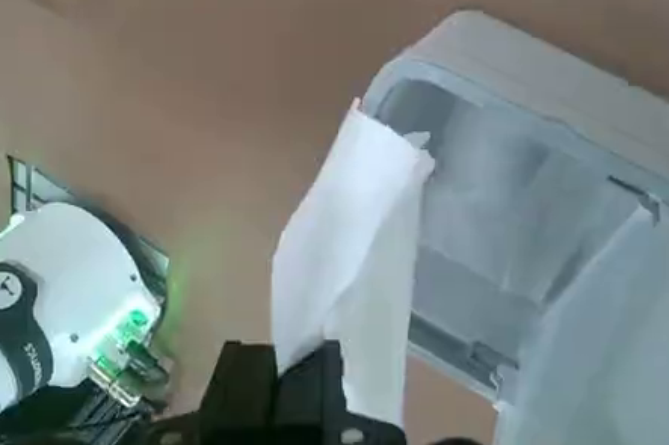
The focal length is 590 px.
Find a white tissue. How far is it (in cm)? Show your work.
Location: (342, 279)
Endpoints: (277, 250), (412, 267)
Apparent size = √((412 - 277)² + (267 - 250)²) = 136 px
Actual size ≈ 3.7 cm
Distance = focal length × actual size / apparent size = 590 × 3.7 / 136 = 16.1 cm
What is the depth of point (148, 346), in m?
0.610
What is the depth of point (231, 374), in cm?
12.7
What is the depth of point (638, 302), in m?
0.209
